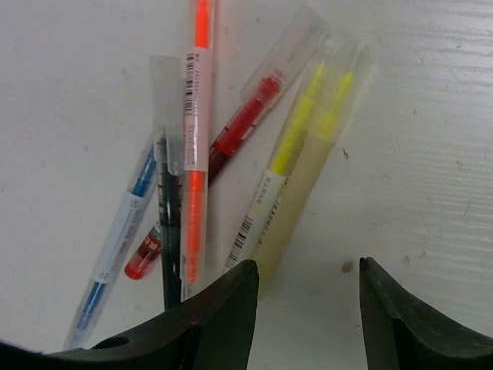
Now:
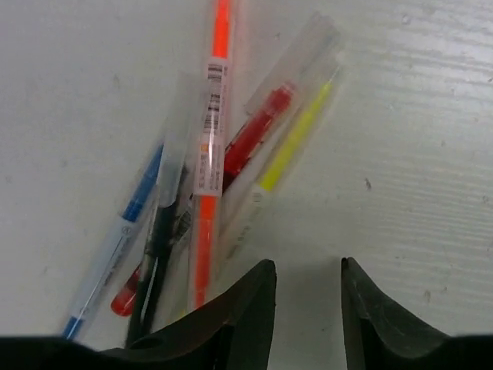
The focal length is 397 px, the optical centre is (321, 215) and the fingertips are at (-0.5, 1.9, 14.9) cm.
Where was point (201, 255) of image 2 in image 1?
[192, 224]
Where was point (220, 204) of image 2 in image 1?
[211, 179]
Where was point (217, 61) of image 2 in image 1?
[196, 51]
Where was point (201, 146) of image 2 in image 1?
[185, 127]
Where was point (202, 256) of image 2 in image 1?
[193, 225]
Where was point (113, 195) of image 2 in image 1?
[125, 174]
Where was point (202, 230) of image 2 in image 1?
[192, 201]
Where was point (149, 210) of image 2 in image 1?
[155, 185]
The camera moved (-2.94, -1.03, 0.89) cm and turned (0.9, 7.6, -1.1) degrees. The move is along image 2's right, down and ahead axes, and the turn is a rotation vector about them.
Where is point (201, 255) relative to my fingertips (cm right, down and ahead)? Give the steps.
Match in image 1: (192, 224)
Lens distortion: small
With the camera's turn undone = (192, 224) rotated by (-0.9, -7.6, 1.1) degrees = (130, 228)
Disparity in x = 130 − 201 = -71 px
Pixels from centre = 130 − 321 = -191 px
Depth = (focal length × move right − pixels from centre × move ahead) ÷ disparity = (397 × (-2.94) − (-191) × 0.89) ÷ (-71) = (-1167.18 − (-169.99)) ÷ (-71) = -997.19 ÷ (-71) = 14.0 cm
Right of the camera = (x − centre x) × depth ÷ focal length = (201 − 321) × 14.0 ÷ 397 = -4.2 cm
Down from the camera = (y − centre y) × depth ÷ focal length = (255 − 215) × 14.0 ÷ 397 = 1.4 cm
Offset = (right, down, depth) − fingertips = (-4.2, 1.4, 14.0) − (-0.5, 1.9, 14.9) = (-3.7, -0.5, -0.9) cm
If I closed now, would that point be between the fingertips? maybe
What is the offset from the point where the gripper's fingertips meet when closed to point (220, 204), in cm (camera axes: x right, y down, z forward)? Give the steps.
Match in image 1: (211, 179)
Lens distortion: small
With the camera's turn undone = (211, 179) rotated by (-0.9, -7.6, 1.1) degrees = (153, 181)
Disparity in x = 153 − 220 = -67 px
Pixels from centre = 153 − 321 = -168 px
Depth = (focal length × move right − pixels from centre × move ahead) ÷ disparity = (397 × (-2.94) − (-168) × 0.89) ÷ (-67) = (-1167.18 − (-149.52)) ÷ (-67) = -1017.66 ÷ (-67) = 15.2 cm
Right of the camera = (x − centre x) × depth ÷ focal length = (220 − 321) × 15.2 ÷ 397 = -3.9 cm
Down from the camera = (y − centre y) × depth ÷ focal length = (204 − 215) × 15.2 ÷ 397 = -0.4 cm
Offset = (right, down, depth) − fingertips = (-3.9, -0.4, 15.2) − (-0.5, 1.9, 14.9) = (-3.4, -2.3, 0.3) cm
If I closed now, would that point be between the fingertips? no
